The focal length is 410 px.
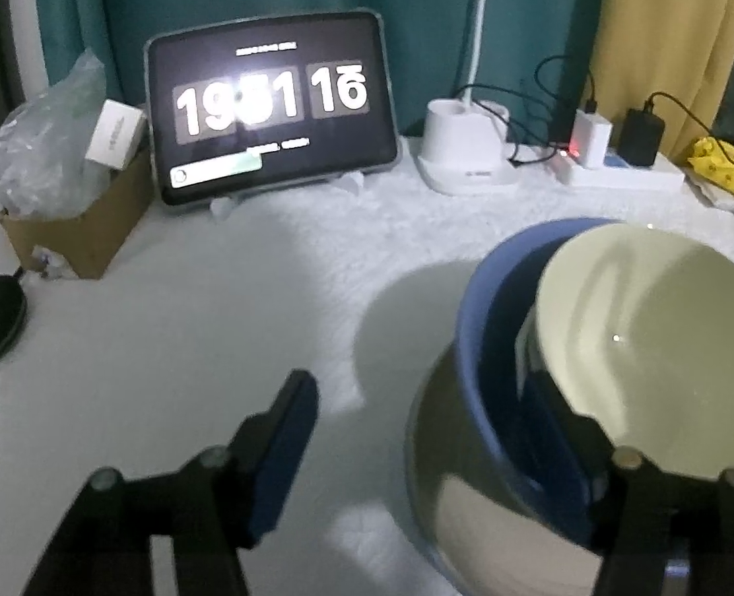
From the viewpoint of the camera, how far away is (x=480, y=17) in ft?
1.059

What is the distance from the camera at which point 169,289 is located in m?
0.292

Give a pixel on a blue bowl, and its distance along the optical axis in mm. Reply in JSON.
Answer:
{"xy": [485, 313], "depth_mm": 150}

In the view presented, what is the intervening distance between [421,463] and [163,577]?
14.6 cm

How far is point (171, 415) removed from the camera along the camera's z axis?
8.51 inches

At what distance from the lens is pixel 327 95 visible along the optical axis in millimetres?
363

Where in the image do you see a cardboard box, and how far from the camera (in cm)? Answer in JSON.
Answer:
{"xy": [76, 221], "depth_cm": 25.8}

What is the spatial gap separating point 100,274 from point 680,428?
412mm

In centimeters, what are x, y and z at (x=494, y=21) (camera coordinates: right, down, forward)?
(12.8, -29.6, 34.3)

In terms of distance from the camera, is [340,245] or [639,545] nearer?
[639,545]

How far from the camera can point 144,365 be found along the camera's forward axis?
9.46 inches

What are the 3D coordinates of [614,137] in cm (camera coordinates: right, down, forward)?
(31.5, -20.7, 42.2)

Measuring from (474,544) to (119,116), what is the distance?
37.0cm

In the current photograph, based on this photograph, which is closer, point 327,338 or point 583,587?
point 583,587

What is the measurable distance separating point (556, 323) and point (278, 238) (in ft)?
0.820

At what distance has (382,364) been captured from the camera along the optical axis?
0.245m

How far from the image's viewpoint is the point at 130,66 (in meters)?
0.384

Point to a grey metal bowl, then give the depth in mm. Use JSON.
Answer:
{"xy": [485, 525], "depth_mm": 159}

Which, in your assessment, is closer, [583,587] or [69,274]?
[583,587]

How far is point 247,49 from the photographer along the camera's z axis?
328mm

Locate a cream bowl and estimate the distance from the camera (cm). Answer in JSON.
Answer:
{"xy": [664, 346], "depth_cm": 15.4}
